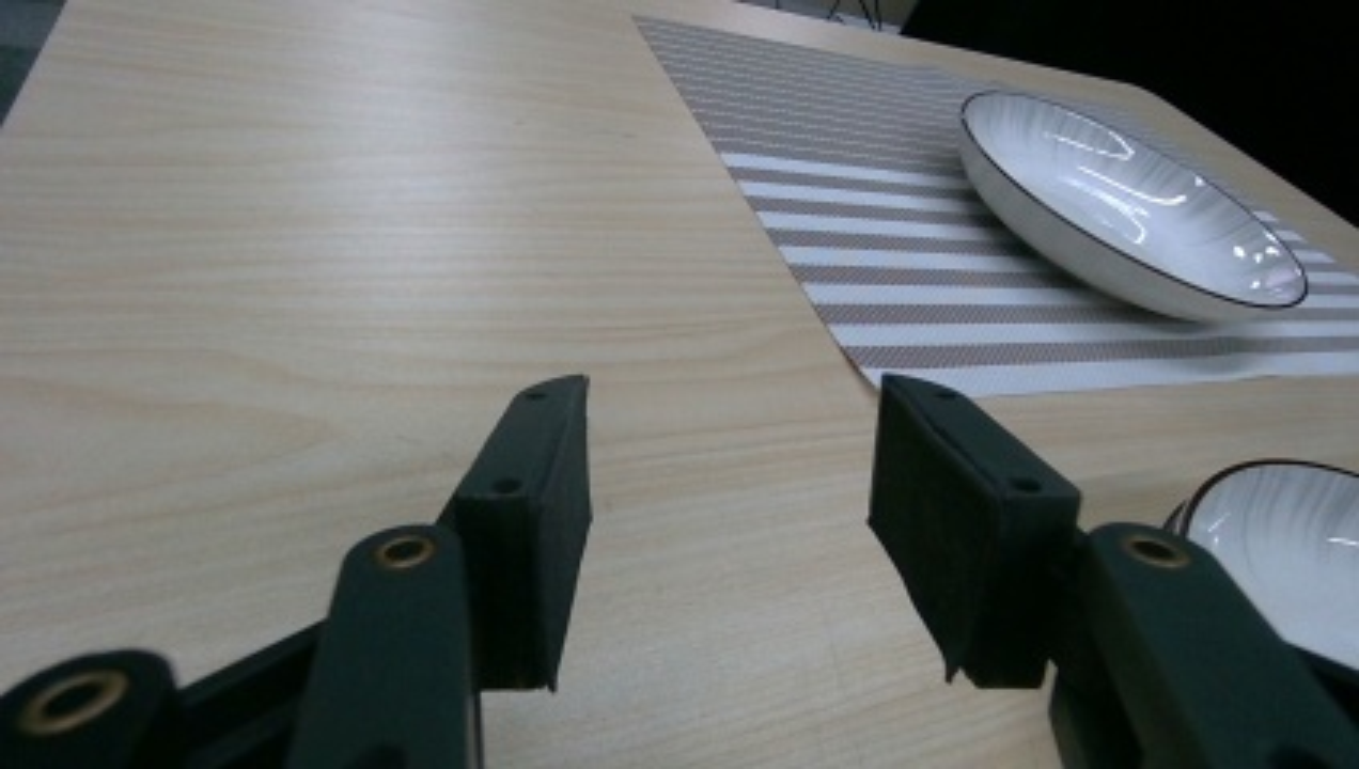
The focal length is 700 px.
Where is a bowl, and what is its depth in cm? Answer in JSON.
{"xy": [1123, 193], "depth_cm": 40.8}
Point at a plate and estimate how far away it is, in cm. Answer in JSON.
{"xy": [1280, 543], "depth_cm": 19.1}
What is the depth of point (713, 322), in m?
0.232
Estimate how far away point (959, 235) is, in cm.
33.2
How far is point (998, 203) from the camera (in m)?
0.324
